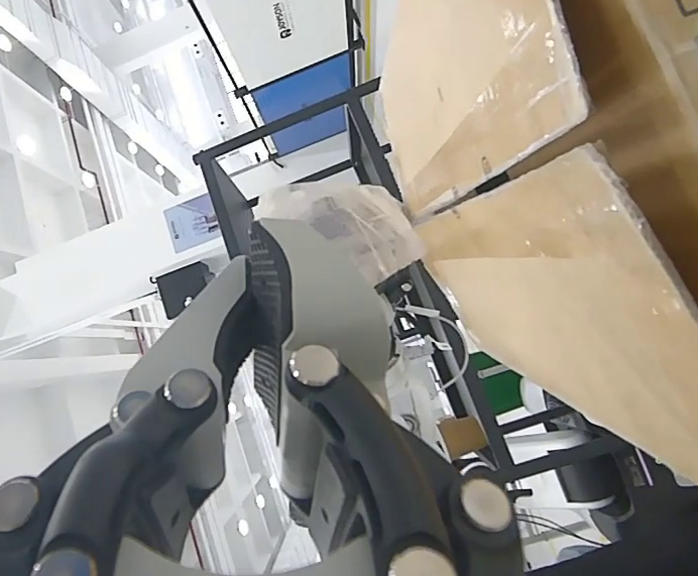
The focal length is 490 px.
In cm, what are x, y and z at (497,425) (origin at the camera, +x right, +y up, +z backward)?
(23.2, -22.4, -85.9)

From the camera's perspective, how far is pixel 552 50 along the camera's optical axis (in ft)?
0.452

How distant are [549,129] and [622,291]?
55mm

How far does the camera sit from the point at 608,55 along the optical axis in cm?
13.0

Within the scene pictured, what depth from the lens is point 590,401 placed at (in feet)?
0.767

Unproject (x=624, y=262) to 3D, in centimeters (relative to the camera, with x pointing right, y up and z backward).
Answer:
(8.0, 0.7, -15.5)

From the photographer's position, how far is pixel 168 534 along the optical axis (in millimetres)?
79

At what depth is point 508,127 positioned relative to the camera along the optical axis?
189 mm

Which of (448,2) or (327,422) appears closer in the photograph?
(327,422)

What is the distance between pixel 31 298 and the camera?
333.5 centimetres

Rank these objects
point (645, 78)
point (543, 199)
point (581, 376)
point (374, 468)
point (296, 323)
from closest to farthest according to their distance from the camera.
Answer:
point (374, 468), point (296, 323), point (645, 78), point (543, 199), point (581, 376)

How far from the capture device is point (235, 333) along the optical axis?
0.106 metres

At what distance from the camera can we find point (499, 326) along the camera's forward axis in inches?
12.90

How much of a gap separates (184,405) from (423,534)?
0.040 m

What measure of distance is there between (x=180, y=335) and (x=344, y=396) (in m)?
0.037

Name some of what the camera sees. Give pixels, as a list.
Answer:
- tape (349,225)

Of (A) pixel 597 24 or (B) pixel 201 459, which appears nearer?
(B) pixel 201 459

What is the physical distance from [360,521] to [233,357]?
0.146 ft
